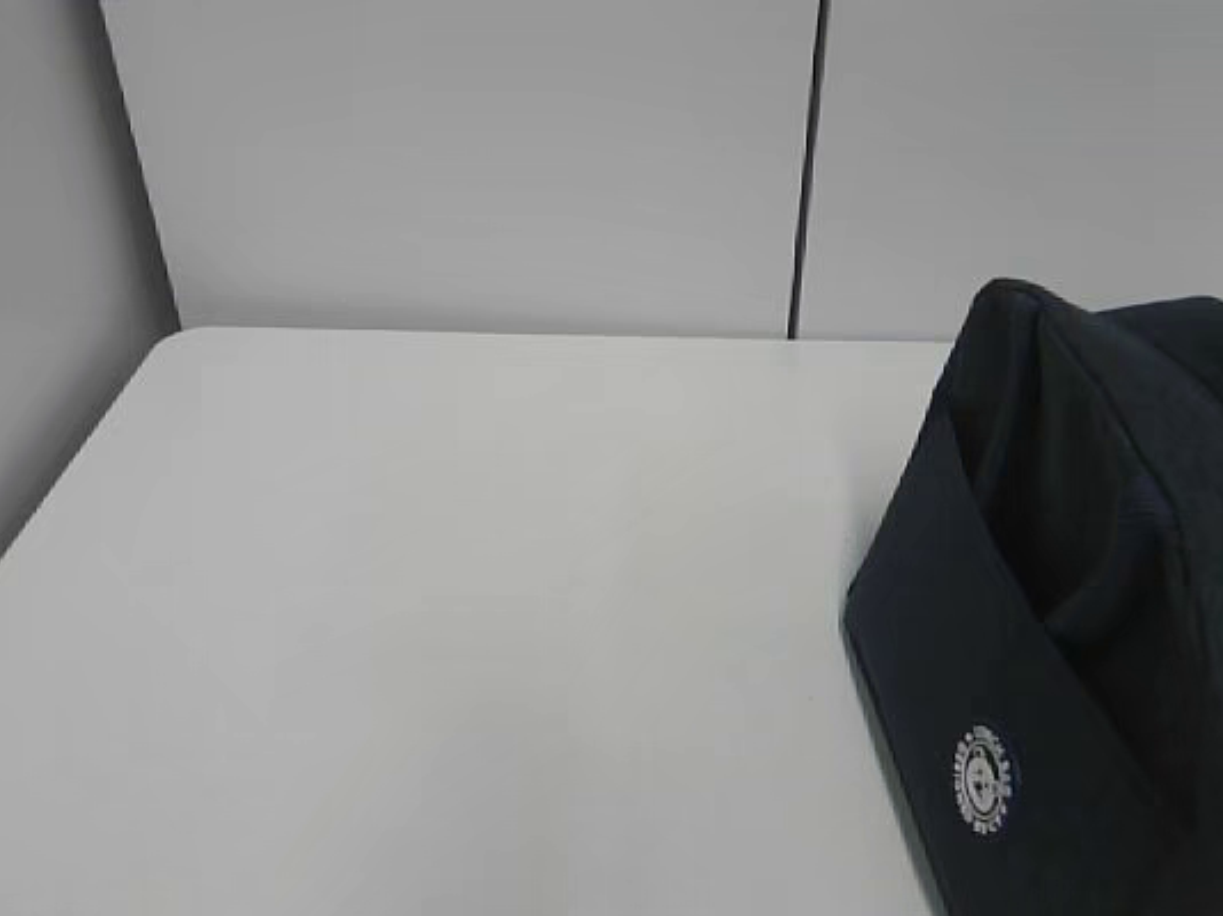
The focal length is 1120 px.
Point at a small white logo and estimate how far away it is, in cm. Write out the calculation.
Pixel: (981, 766)
Edges: (982, 727), (982, 834)
Apparent size = 834 − 727 = 107 px
Real size ≈ 3.7 cm
Distance = focal length × real size / apparent size = 1120 × 3.7 / 107 = 38.7 cm
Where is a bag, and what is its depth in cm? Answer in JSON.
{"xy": [1143, 619], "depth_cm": 31.8}
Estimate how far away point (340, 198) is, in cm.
71.8
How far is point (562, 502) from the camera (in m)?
0.62
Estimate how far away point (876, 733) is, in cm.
49.8
